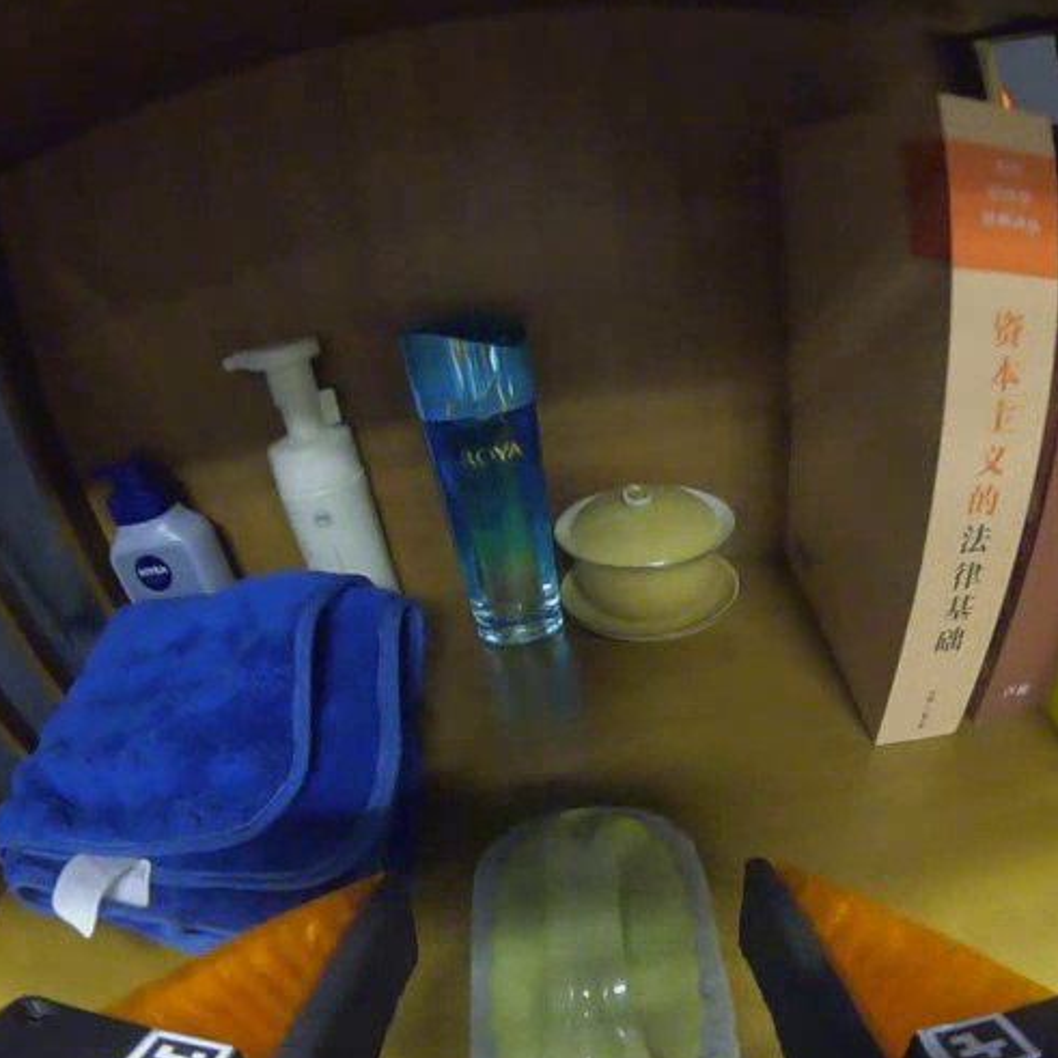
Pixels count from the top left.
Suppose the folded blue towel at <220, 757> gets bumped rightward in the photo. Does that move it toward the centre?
yes
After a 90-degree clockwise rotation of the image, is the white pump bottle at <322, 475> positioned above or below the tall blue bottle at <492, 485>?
above
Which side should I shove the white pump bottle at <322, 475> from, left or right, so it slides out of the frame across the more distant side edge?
left
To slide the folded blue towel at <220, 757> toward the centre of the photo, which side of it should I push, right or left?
left
